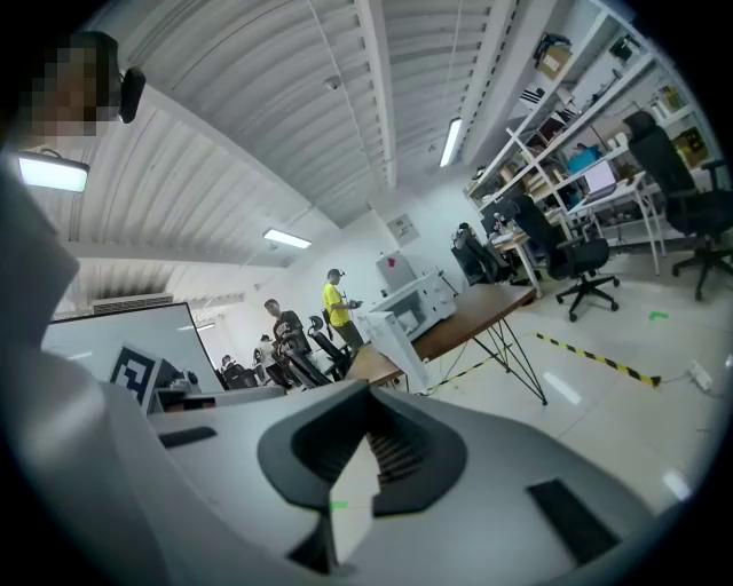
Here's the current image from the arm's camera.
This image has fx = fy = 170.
How far is the surface at <455, 192> located from the microwave at <420, 299>?
About 3.79 meters
I need to know: is the microwave at <420, 299> nearer the camera than the surface at <367, 268> is?
Yes
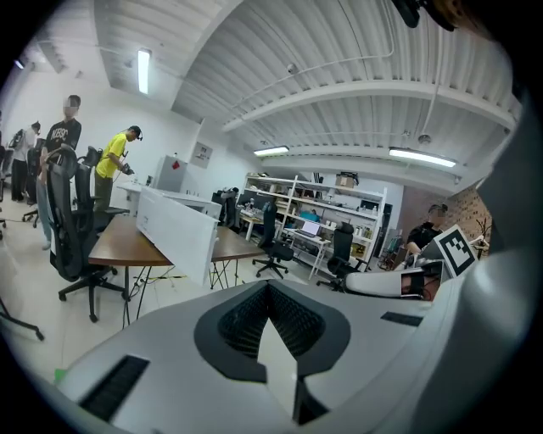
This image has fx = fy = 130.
How far is the surface at <203, 191> located from the open door at <176, 230>?
About 3.22 meters
I need to know: is the open door at <176, 230> nearer the camera than the surface at <299, 165> is?
Yes
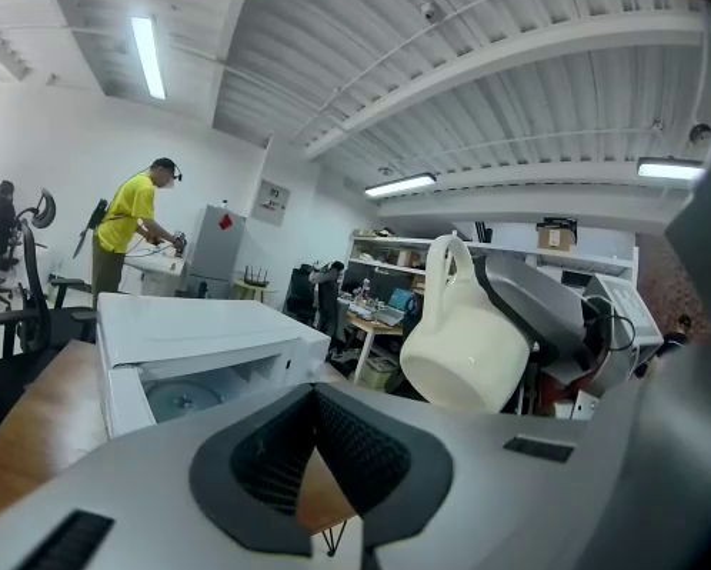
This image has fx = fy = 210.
How far is the surface at <356, 206> located from the surface at <443, 217>?
About 1.62 meters
I need to know: is the surface at <443, 217> nearer the camera than the surface at <357, 143> is?
No
